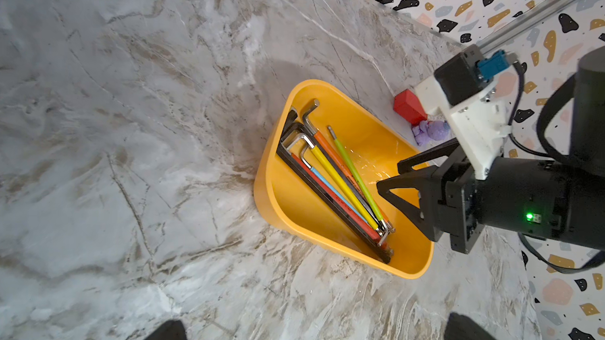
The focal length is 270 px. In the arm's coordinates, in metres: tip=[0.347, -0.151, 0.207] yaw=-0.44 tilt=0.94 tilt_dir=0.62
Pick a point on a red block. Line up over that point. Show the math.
Red block: pixel (408, 108)
Going straight down, the gripper lands at: (197, 295)
Offset right in the picture ≈ 0.291 m
Offset up in the picture ≈ 0.263 m
Picture right, in the arm's axes = (cos(yaw), sin(yaw)) = (cos(-0.44), sin(-0.44)) = (0.905, -0.426)
Picture up, in the arm's axes = (-sin(yaw), cos(yaw)) = (0.426, 0.905)
Move = offset right × picture right + offset up × picture up = 0.291 × (0.905, -0.426) + 0.263 × (0.426, 0.905) = (0.375, 0.114) m
Target = tip + move = (0.347, -0.151) + (0.375, 0.114) = (0.722, -0.037) m
Distance to move = √(0.375² + 0.114²) = 0.392 m
Lined up already (within 0.02 m)? 0.392 ≥ 0.02, so no
